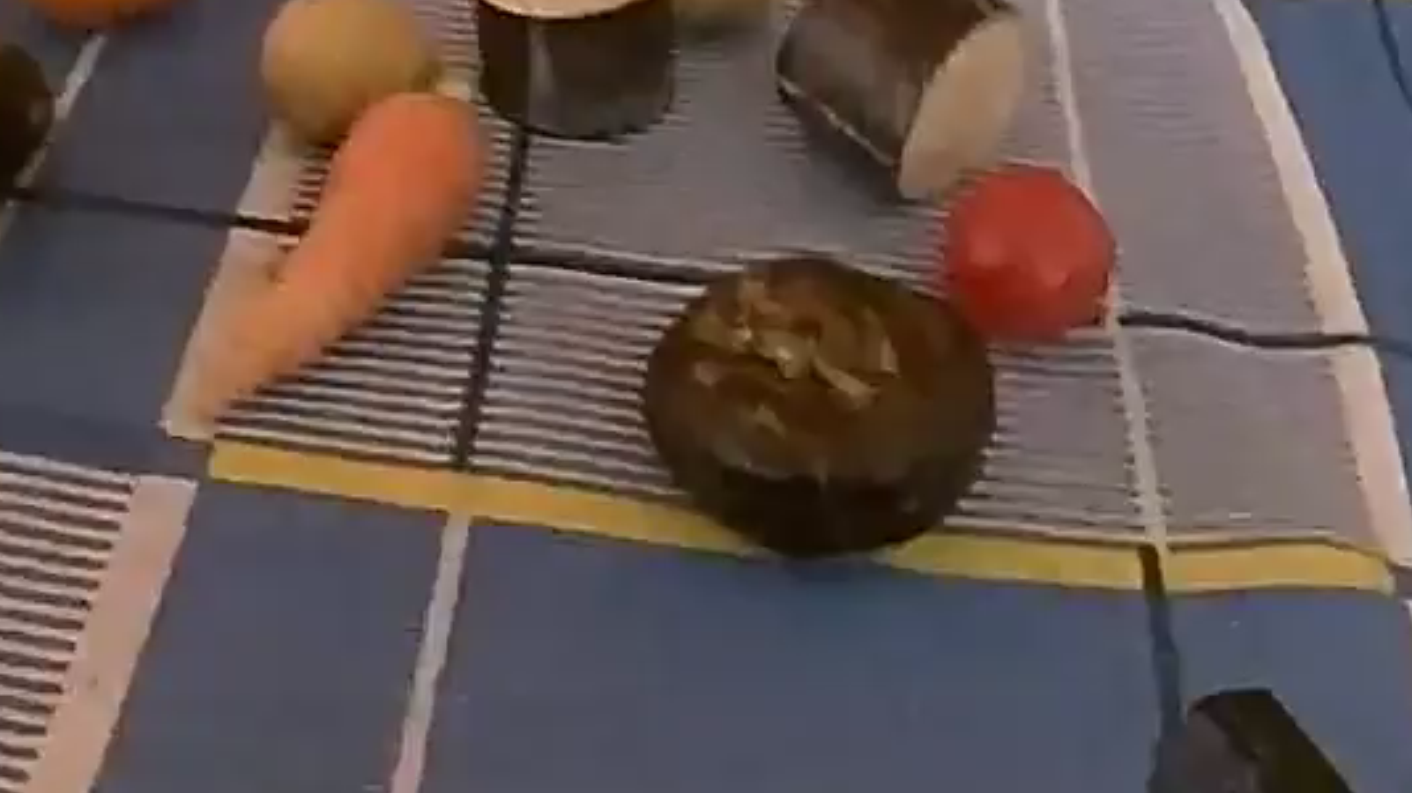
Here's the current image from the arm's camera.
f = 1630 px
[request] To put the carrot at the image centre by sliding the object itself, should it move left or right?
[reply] Right.
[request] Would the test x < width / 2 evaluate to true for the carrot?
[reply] Yes.
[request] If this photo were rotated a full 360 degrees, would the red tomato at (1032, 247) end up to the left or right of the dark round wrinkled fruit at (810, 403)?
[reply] Right.
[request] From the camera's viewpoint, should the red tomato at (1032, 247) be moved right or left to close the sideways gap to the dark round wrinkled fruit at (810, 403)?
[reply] Left.
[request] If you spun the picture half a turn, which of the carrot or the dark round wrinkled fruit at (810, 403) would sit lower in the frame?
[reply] The carrot.
